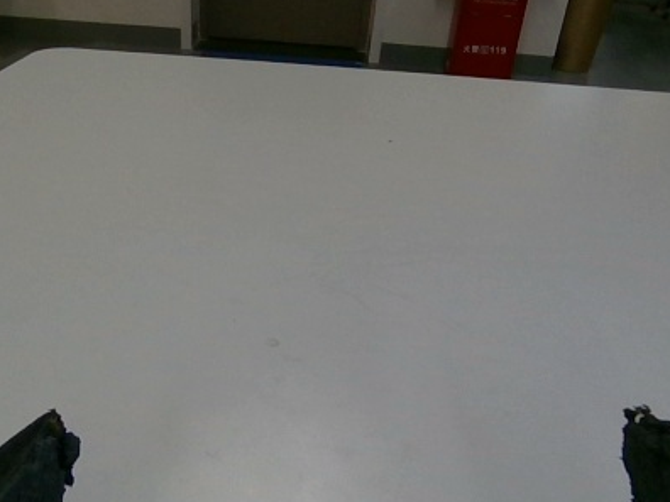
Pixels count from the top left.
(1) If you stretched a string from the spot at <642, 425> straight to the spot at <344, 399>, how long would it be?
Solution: 5.7 inches
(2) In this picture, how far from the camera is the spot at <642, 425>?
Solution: 3.9 inches
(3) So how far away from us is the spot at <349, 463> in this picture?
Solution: 8.2 inches
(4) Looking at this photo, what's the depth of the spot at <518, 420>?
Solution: 9.3 inches
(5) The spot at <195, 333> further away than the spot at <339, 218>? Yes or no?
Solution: No
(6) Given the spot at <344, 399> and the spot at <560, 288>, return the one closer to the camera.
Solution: The spot at <344, 399>
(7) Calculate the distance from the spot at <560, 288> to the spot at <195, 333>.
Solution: 6.8 inches
